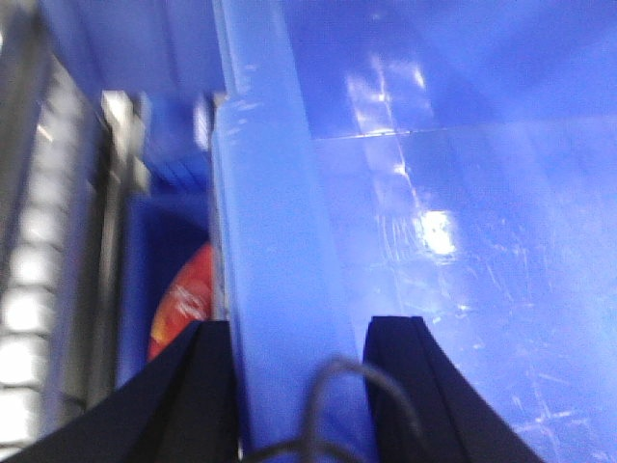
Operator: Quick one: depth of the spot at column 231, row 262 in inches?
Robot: approximately 4.5 inches
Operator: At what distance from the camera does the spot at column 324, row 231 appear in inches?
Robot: approximately 4.7 inches
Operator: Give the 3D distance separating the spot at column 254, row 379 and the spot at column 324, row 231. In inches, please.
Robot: approximately 1.6 inches
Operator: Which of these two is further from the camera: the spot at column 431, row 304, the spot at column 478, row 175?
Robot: the spot at column 478, row 175
